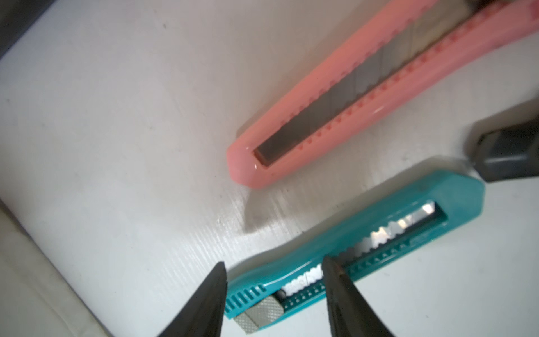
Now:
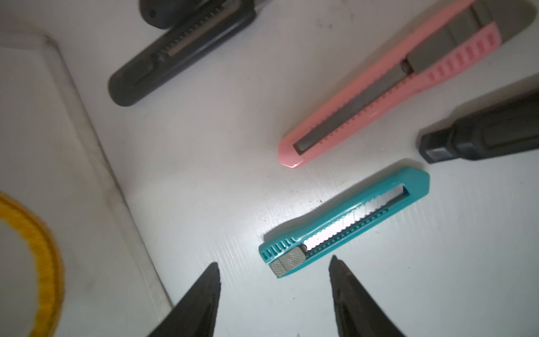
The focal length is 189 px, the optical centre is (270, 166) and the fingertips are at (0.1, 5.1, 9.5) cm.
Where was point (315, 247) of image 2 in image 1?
[298, 293]
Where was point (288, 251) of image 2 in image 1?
[257, 302]
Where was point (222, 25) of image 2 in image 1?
out of view
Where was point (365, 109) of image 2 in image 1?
[383, 85]
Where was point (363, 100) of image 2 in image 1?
[381, 68]
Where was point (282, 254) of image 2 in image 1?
[249, 306]
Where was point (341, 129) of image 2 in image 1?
[338, 124]
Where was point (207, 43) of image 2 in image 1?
out of view
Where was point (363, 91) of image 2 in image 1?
[383, 46]
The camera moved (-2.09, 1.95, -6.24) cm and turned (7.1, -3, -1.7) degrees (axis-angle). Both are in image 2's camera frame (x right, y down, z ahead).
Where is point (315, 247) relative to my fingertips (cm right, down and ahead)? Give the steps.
Same point in image 1: (298, 293)
Lens distortion: small
Without the rotation = (298, 293) rotated by (-7.1, 3, 1.7) degrees = (307, 333)
Parallax in y = 333 − 247 = 86 px
Pixels from centre = 333 − 166 = 167 px
Depth = (focal length × move down − pixels from centre × move ahead) ÷ parallax = (189 × 1.95 − 167 × (-6.24)) ÷ 86 = (368.55 − (-1042.08)) ÷ 86 = 1410.63 ÷ 86 = 16.4 cm
Right of the camera ≈ 4.0 cm
Down from the camera ≈ 6.5 cm
From the fingertips = (right, down, depth) − fingertips = (4.0, 6.5, 16.4) − (0.1, 5.1, 9.5) = (3.9, 1.4, 6.9) cm
Between the fingers? no
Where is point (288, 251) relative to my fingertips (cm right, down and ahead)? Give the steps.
Same point in image 1: (257, 302)
Lens distortion: small
Without the rotation = (257, 302) rotated by (-7.1, 3, 1.7) degrees = (261, 340)
Parallax in y = 340 − 251 = 89 px
Pixels from centre = 340 − 166 = 174 px
Depth = (focal length × move down − pixels from centre × move ahead) ÷ parallax = (189 × 1.95 − 174 × (-6.24)) ÷ 89 = (368.55 − (-1085.76)) ÷ 89 = 1454.31 ÷ 89 = 16.3 cm
Right of the camera ≈ 1.6 cm
Down from the camera ≈ 6.8 cm
From the fingertips = (right, down, depth) − fingertips = (1.6, 6.8, 16.3) − (0.1, 5.1, 9.5) = (1.5, 1.7, 6.8) cm
Between the fingers? no
